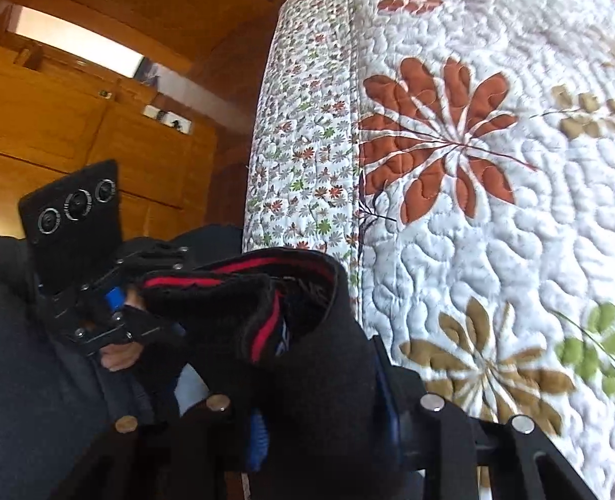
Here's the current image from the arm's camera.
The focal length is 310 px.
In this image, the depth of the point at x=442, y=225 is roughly 21 cm.
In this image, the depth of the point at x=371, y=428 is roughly 8 cm.
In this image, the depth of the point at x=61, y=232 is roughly 17 cm.
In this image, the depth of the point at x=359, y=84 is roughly 29 cm.
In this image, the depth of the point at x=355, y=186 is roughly 27 cm.
